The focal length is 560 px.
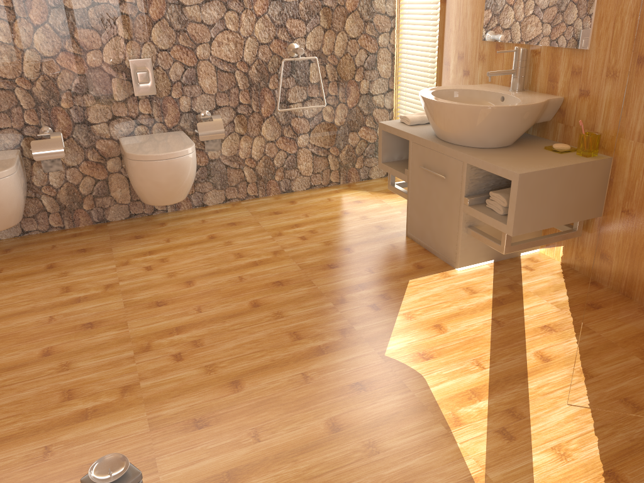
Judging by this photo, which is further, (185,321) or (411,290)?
(411,290)

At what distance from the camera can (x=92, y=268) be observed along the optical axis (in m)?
2.82

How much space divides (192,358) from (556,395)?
4.21 feet

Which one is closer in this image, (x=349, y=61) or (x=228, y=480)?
(x=228, y=480)

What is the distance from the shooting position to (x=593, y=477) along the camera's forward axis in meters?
1.52

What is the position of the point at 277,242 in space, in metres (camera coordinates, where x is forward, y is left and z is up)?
(3.05, 0.25, -0.01)

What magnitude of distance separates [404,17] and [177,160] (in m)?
1.78

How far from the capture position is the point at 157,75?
3180 mm

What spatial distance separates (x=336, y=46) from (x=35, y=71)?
68.7 inches

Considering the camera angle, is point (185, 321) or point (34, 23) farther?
point (34, 23)

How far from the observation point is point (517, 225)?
226cm

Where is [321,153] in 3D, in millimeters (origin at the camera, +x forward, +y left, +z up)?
(3766, 2, 592)

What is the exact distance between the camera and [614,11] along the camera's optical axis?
2213mm

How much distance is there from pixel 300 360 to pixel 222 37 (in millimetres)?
2079

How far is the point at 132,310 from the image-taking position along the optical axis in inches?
95.1

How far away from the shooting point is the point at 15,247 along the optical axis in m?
3.09

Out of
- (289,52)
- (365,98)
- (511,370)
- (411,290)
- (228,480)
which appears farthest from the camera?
(365,98)

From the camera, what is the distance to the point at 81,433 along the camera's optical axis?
5.69 feet

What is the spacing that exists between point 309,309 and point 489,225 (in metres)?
0.96

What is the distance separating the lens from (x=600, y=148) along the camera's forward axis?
2.39 m

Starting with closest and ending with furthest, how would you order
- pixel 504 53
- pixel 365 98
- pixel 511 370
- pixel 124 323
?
pixel 511 370
pixel 124 323
pixel 504 53
pixel 365 98

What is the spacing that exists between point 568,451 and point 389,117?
2.71 metres

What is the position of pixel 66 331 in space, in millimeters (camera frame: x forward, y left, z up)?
(2282, 1046, -367)
